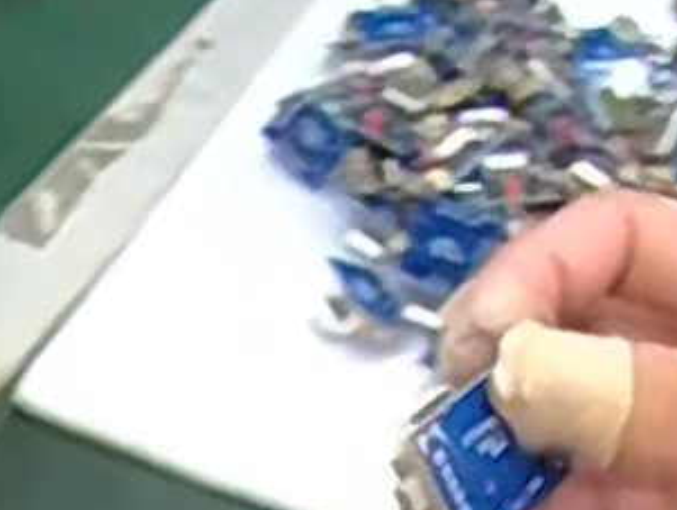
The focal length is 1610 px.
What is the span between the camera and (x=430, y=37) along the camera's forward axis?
1.832 ft

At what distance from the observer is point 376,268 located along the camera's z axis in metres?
0.484

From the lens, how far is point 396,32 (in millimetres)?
560

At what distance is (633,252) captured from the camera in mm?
263

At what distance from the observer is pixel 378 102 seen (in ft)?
1.658

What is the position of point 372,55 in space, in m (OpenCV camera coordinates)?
(0.012, -0.070, 0.556)

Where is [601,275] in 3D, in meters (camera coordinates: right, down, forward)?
(0.043, 0.003, 0.262)

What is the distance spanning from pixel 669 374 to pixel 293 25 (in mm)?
383

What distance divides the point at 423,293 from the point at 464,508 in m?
0.238

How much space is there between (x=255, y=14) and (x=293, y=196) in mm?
126

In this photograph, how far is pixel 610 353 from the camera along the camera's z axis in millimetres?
241

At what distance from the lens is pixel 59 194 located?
1.717 feet

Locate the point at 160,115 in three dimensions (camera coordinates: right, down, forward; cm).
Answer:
(-6.3, -4.9, 56.4)

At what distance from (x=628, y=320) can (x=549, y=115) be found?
0.253m

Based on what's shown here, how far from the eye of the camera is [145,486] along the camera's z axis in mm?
439

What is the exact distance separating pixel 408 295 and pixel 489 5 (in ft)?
0.477

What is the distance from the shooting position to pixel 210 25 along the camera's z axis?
614 millimetres
